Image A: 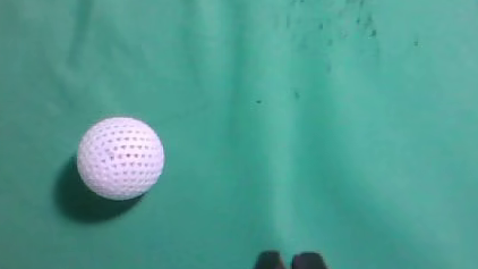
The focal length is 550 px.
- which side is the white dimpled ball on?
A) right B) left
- B) left
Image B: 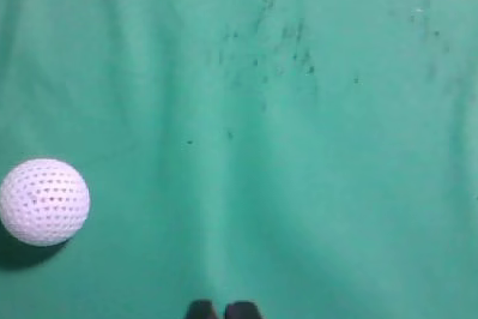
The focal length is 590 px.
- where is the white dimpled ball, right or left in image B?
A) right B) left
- B) left
